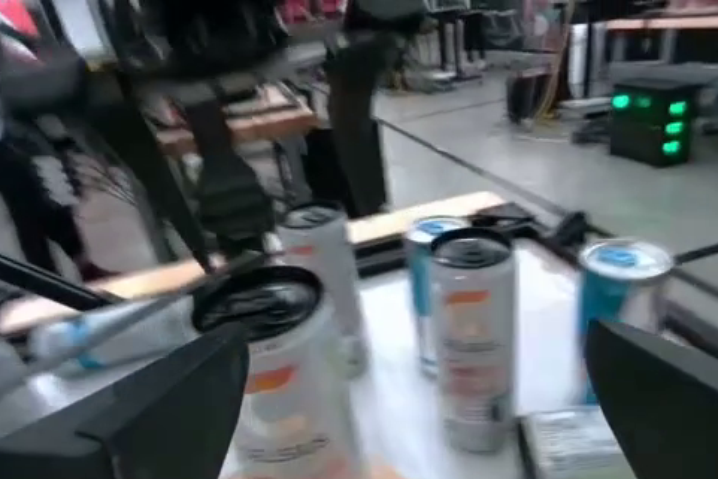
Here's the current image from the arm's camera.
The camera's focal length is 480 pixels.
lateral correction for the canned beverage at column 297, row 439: left
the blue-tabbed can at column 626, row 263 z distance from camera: 11.8 in
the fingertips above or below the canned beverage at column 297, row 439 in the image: above
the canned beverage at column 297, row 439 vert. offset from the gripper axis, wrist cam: 3.1 in down
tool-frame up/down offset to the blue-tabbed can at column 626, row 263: 1.9 in down
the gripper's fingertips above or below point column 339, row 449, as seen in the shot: above
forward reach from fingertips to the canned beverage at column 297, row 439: 2.4 in
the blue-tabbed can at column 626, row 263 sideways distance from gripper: 5.9 in to the right
